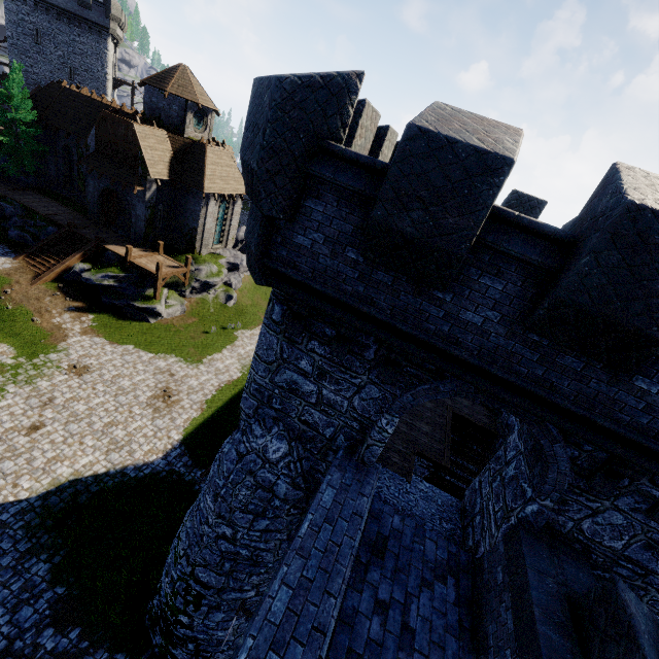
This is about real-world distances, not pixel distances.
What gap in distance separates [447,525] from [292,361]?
581 centimetres

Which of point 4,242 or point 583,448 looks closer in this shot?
point 583,448

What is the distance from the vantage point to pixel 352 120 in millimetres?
6750

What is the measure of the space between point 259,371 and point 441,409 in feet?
26.8

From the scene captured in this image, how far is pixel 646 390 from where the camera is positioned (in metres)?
4.54

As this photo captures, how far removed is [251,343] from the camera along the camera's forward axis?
2861 cm

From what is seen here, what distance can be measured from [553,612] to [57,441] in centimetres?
1998

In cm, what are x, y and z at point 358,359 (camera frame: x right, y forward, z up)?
(58, 650, -60)

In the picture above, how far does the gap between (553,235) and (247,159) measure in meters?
4.58

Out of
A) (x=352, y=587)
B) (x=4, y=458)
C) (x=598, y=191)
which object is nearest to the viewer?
(x=598, y=191)

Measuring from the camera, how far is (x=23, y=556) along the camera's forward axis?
1237 cm

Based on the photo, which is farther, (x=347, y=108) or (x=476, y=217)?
(x=347, y=108)

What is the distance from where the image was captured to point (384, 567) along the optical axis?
6.43 metres

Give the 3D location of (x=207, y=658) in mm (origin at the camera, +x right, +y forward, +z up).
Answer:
(-3946, 10656, -10640)

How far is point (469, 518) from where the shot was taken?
26.9 ft

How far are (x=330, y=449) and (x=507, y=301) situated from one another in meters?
4.93

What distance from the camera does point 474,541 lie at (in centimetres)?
745

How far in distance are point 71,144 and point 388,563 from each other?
136ft

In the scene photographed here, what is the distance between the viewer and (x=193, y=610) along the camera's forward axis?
962 centimetres

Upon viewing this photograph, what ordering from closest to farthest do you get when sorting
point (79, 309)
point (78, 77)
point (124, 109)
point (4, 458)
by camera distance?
point (4, 458) → point (79, 309) → point (124, 109) → point (78, 77)

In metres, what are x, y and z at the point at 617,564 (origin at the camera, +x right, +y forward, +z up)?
(5.30, 6.06, -4.33)

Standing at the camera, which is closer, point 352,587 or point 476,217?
point 476,217

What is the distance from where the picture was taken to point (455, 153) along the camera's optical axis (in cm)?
395
